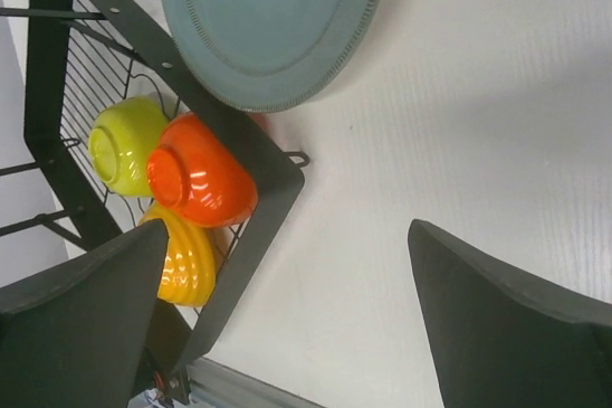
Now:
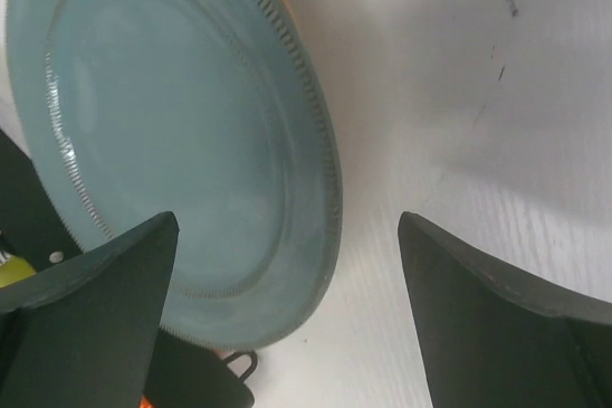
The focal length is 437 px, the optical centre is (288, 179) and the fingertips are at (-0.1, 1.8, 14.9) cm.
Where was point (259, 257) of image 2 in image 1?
[324, 26]
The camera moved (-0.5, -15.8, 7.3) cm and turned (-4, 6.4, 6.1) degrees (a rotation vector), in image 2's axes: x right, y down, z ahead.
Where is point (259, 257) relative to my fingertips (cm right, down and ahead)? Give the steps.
Match in image 1: (324, 26)
Lens distortion: small
Corrected for the turn = (324, 26) rotated by (4, -6.4, -6.1) degrees = (257, -9)
Shift in y = -9 - 257 = -266 px
Pixels from centre = -9 - 179 = -188 px
Depth = (focal length * move down - pixels from centre * move ahead) / shift = (437 * (-15.8) - (-188) * 7.3) / (-266) = (-6904.6 - (-1372.4)) / (-266) = -5532.2 / (-266) = 20.8 cm
Right of the camera = (x - centre x) * depth / focal length = (259 - 288) * 20.8 / 437 = -1.4 cm
Down from the camera = (y - centre y) * depth / focal length = (257 - 179) * 20.8 / 437 = 3.7 cm
Offset = (right, down, depth) - fingertips = (-1.4, 3.7, 20.8) - (-0.1, 1.8, 14.9) = (-1.3, 1.9, 5.9) cm
If I closed now, would that point be between the fingertips? no
